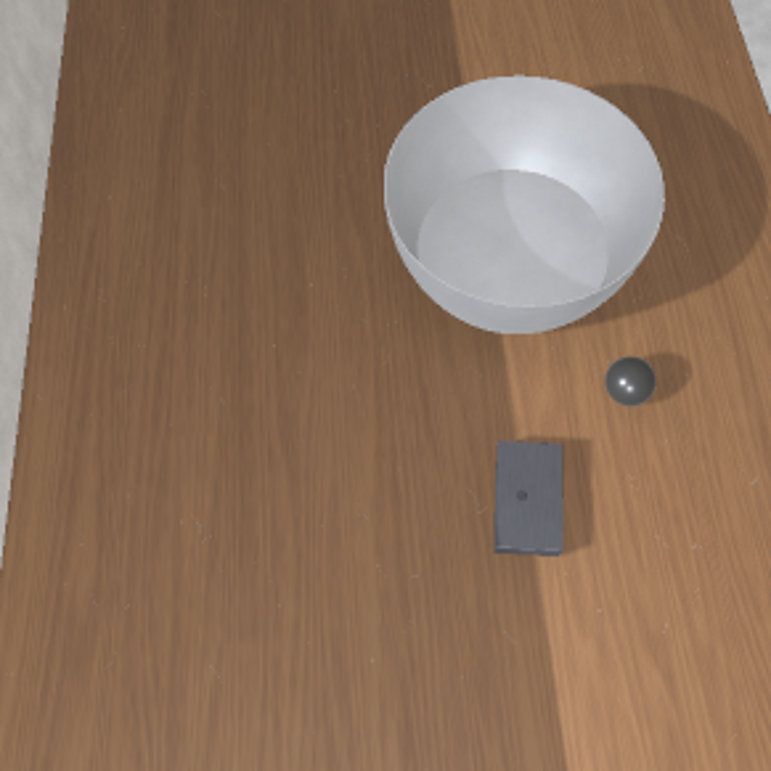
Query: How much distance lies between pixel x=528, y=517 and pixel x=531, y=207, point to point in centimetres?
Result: about 29 cm
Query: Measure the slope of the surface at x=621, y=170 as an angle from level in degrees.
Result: about 77°
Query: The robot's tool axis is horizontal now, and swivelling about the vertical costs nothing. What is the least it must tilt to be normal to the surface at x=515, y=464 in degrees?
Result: about 90°
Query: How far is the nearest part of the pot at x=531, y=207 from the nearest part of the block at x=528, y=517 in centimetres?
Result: about 9 cm
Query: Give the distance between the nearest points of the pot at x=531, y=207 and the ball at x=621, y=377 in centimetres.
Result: about 4 cm
